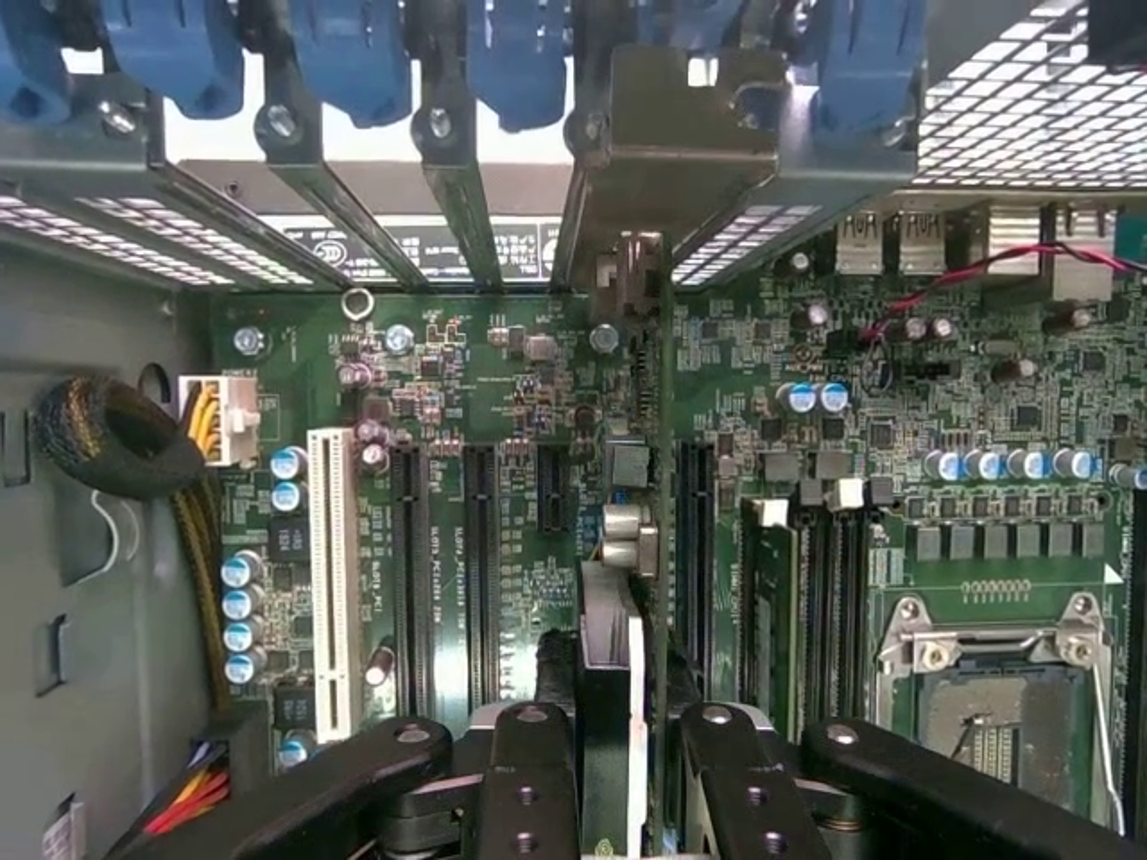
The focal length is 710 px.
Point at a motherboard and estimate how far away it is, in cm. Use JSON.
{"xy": [898, 524], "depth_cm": 21.1}
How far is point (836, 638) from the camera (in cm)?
21.1
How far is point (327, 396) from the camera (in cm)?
19.9
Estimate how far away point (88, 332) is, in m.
0.153
